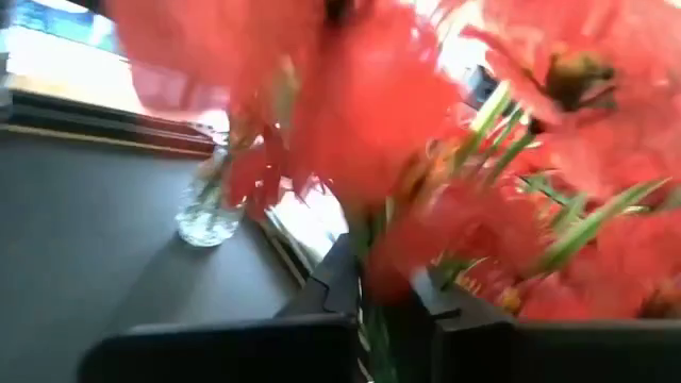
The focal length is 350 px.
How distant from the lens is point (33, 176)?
38.6cm

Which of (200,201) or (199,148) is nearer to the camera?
(200,201)

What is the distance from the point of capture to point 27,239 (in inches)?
12.48

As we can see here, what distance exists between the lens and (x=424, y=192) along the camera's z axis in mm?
83

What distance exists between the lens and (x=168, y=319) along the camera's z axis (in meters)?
0.32

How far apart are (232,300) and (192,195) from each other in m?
0.13

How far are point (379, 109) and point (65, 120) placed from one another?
569 mm

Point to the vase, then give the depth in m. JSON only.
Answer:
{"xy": [209, 218], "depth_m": 0.398}

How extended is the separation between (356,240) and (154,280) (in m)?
0.33

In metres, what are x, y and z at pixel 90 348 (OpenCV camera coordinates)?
(-0.199, 0.122, 0.266)

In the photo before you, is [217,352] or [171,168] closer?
[217,352]

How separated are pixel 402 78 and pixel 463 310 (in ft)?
0.17

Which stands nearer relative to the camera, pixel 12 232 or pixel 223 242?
pixel 12 232

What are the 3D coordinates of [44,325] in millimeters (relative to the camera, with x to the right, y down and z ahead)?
(-233, 103, 264)

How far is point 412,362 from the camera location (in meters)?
0.07

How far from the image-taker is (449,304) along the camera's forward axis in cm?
6.4

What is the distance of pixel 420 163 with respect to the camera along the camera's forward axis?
0.08 meters

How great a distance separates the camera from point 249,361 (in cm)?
3.6
